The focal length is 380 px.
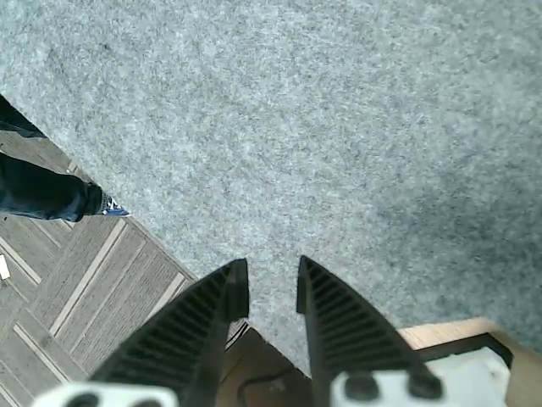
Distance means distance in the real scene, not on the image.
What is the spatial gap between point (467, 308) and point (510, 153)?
0.257ft

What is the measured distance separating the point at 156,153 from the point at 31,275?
1255 mm

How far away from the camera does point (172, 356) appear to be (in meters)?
0.088

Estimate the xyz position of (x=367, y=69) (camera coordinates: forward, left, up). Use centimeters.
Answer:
(20.1, -5.2, 7.0)

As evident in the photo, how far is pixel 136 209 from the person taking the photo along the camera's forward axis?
25.6 centimetres

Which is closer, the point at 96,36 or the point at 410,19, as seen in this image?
the point at 410,19

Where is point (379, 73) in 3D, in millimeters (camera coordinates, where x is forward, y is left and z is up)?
(199, -57, 68)

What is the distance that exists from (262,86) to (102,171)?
12.6cm

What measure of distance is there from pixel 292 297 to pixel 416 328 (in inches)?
2.70

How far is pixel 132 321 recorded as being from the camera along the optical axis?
1147 mm

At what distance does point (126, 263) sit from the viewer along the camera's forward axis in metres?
1.131

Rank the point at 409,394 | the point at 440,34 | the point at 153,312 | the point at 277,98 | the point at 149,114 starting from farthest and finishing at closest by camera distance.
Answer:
the point at 153,312 > the point at 149,114 > the point at 277,98 > the point at 440,34 > the point at 409,394

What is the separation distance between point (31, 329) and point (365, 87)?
1443mm

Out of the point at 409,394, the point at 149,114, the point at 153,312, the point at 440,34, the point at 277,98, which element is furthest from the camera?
the point at 153,312

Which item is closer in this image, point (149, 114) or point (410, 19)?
point (410, 19)

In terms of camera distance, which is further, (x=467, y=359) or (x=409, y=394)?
(x=467, y=359)

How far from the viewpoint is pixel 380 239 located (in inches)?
8.10

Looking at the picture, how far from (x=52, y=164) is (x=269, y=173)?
3.733ft

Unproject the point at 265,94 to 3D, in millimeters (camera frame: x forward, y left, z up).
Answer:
(220, 2, 63)

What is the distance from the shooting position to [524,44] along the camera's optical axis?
6.97 inches

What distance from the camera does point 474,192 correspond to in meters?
0.189

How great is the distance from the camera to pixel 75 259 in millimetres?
1192

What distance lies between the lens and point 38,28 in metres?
0.268
